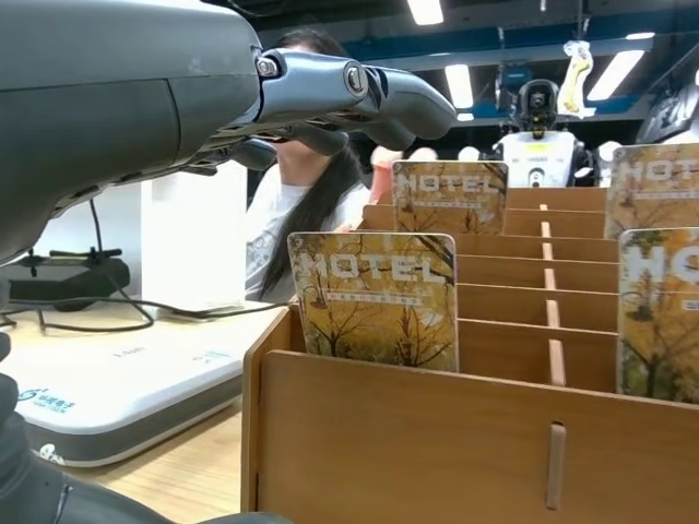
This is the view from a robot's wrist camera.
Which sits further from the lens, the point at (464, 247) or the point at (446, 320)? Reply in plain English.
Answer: The point at (464, 247) is further.
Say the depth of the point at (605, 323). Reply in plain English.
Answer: Its depth is about 0.178 m.
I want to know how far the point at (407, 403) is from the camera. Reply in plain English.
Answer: Looks like 0.148 m.
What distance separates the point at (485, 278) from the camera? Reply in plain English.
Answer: Looks like 0.211 m.
